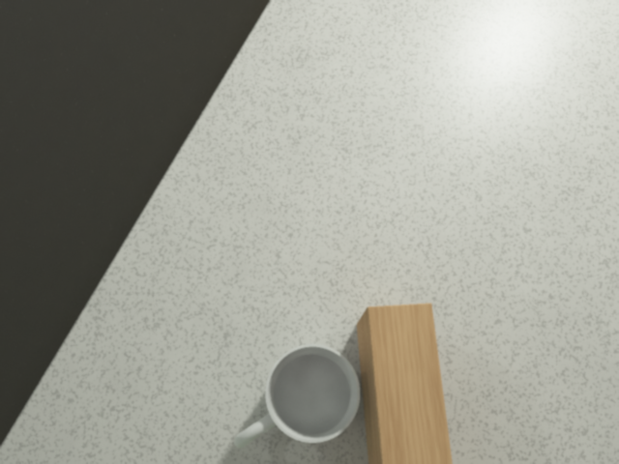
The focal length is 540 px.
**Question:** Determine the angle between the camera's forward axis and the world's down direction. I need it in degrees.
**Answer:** 18°

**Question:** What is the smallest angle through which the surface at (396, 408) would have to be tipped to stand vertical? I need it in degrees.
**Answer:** 90°

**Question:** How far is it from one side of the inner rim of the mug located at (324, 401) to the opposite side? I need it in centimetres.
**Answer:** 6.9 centimeters

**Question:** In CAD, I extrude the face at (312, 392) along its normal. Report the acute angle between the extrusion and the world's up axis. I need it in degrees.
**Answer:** 0°

